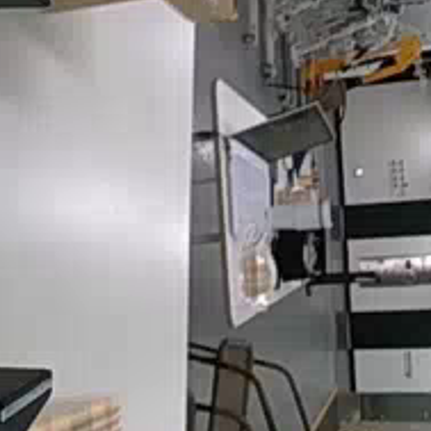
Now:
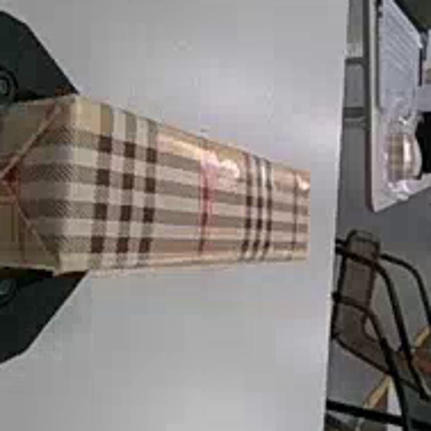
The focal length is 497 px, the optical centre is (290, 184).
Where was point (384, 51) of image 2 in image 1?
[235, 188]
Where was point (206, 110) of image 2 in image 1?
[78, 297]
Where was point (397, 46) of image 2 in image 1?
[248, 181]
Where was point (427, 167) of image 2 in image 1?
[285, 276]
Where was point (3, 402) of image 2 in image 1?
out of view
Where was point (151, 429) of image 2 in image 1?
out of view
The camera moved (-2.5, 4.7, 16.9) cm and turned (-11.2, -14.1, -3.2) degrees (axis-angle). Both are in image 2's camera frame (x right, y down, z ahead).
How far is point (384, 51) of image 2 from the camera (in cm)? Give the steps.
In image 1: (235, 188)
Lens distortion: small
Corrected for the turn = (235, 188) rotated by (11.2, 14.1, 3.2) degrees = (361, 89)
Parallax in y = 89 - 51 = 38 px
Pixels from centre = 89 - 184 = -95 px
Depth = (focal length × move down - pixels from centre × move ahead) / parallax = (497 × 4.7 - (-95) × 16.9) / 38 = (2335.9 - (-1605.5)) / 38 = 3941.4 / 38 = 103.7 cm
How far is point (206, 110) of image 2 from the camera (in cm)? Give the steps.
In image 1: (78, 297)
Lens distortion: small
Corrected for the turn = (78, 297) rotated by (11.2, 14.1, 3.2) degrees = (212, 186)
Parallax in y = 186 - 110 = 76 px
Pixels from centre = 186 - 184 = 2 px
Depth = (focal length × move down - pixels from centre × move ahead) / parallax = (497 × 4.7 - 2 × 16.9) / 76 = (2335.9 - 33.8) / 76 = 2302.1 / 76 = 30.3 cm
